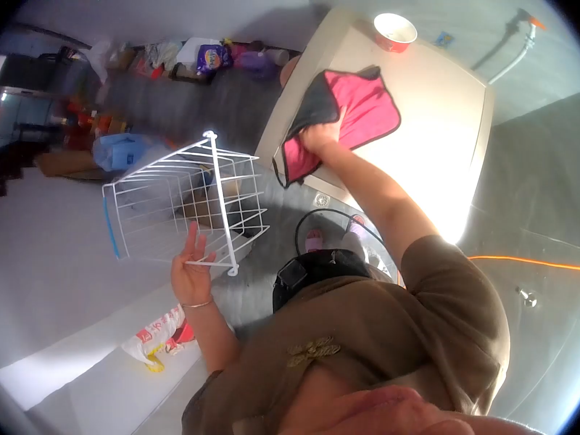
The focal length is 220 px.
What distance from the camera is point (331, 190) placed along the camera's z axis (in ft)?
1.76

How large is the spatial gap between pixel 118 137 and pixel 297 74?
47.02 inches

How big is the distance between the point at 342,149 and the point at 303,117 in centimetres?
14.8

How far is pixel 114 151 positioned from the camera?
3.100 ft

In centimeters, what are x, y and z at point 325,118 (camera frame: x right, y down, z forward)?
(8.5, -23.9, 49.5)

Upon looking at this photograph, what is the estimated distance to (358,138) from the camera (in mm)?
511

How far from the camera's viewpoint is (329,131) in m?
0.49

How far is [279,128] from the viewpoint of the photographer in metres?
0.55

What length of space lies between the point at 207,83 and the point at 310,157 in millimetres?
1470

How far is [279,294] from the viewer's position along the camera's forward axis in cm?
46.3

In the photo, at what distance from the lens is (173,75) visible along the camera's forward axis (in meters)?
1.49

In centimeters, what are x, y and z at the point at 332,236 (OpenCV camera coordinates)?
(26.7, 12.0, 139.7)

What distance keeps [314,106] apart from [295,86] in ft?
0.29

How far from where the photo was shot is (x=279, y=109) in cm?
54.0

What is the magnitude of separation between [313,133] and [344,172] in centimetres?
13.6

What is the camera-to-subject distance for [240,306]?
5.377 ft

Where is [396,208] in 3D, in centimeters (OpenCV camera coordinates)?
(17.2, -1.6, 33.3)
